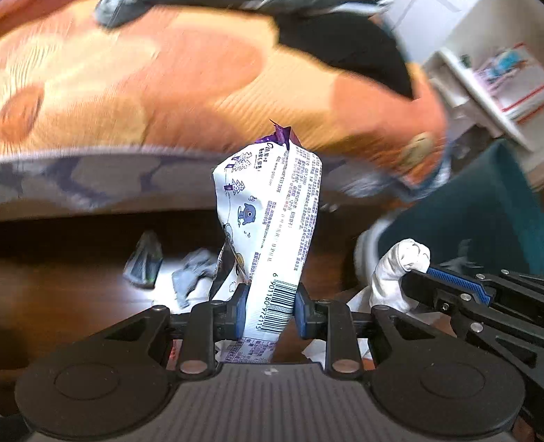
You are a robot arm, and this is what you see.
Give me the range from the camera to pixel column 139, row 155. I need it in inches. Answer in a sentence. In camera coordinates, pixel column 139, row 155 has a depth of 9.7in.
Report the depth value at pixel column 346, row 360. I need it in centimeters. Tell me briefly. Pixel column 346, row 360 is at a depth of 6.0cm.
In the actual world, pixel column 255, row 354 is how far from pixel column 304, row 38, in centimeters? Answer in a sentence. In the real scene, pixel column 255, row 354 and pixel column 304, row 38 are separated by 38.6cm, point to point.
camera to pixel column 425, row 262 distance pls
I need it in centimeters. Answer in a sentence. The estimated depth of pixel column 425, row 262 from the camera is 15.4cm.
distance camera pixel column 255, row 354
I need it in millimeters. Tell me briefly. From the lens, pixel column 255, row 354 is about 134mm away.
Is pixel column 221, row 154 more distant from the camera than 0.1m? Yes.
